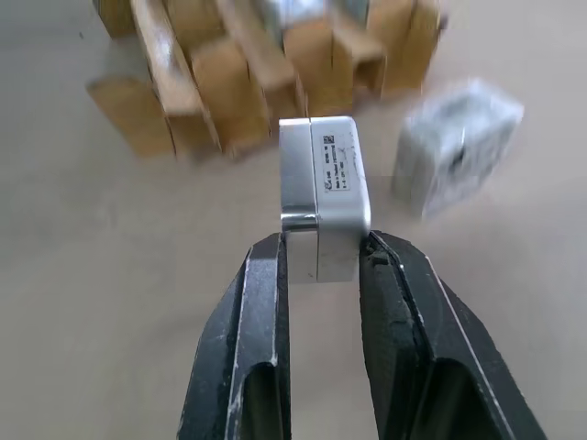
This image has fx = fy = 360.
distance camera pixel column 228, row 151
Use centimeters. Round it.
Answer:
18 centimeters.
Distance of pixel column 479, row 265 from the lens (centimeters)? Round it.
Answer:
14 centimeters.
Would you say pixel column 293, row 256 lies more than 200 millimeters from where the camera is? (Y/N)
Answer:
N.
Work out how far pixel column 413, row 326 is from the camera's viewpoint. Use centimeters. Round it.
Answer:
6 centimeters.
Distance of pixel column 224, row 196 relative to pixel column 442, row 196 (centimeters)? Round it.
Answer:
10 centimeters.
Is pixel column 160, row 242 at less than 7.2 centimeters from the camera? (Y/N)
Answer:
N.
